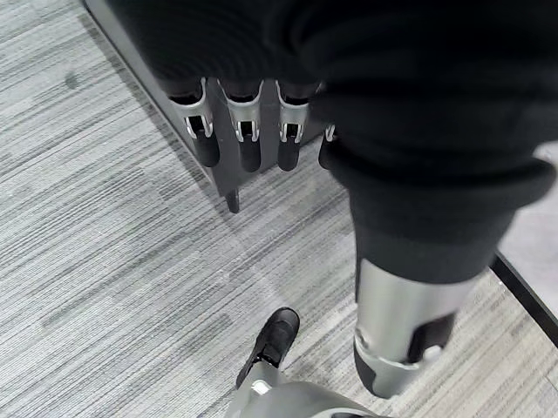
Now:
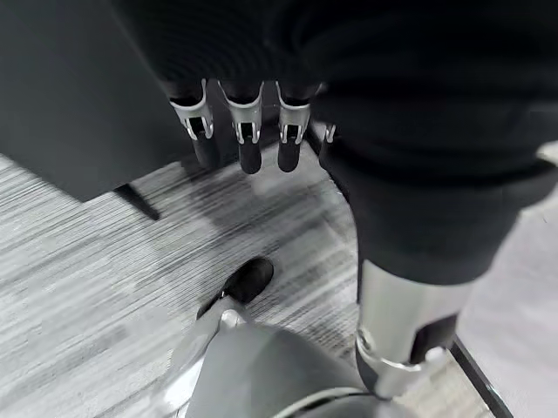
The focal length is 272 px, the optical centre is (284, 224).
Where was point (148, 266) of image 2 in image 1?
[237, 257]
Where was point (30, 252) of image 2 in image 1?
[120, 254]
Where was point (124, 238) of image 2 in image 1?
[209, 232]
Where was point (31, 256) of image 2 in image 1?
[123, 258]
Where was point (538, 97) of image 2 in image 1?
on the gripper
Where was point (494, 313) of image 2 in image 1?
out of view
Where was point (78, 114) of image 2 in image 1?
hidden
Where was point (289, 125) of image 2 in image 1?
on the gripper
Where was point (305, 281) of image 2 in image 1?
hidden
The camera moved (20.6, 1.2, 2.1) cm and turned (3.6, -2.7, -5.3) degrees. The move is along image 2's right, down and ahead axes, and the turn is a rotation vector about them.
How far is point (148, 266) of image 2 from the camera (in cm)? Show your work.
Same point in image 1: (237, 257)
Lens distortion: small
Without the rotation = (237, 257) rotated by (-3.6, 2.7, 5.3) degrees = (246, 270)
Parallax in x = 246 - 148 = 98 px
Pixels from centre = 246 - 284 = -38 px
Depth = (focal length * move right - pixels from centre * move ahead) / parallax = (272 * 20.6 - (-38) * 2.1) / 98 = (5603.2 - (-79.8)) / 98 = 5683 / 98 = 58.0 cm
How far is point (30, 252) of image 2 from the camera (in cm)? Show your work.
Same point in image 1: (120, 254)
Lens distortion: small
Without the rotation = (120, 254) rotated by (-3.6, 2.7, 5.3) degrees = (133, 256)
Parallax in x = 133 - 30 = 103 px
Pixels from centre = 133 - 284 = -151 px
Depth = (focal length * move right - pixels from centre * move ahead) / parallax = (272 * 20.6 - (-151) * 2.1) / 103 = (5603.2 - (-317.1)) / 103 = 5920.3 / 103 = 57.5 cm
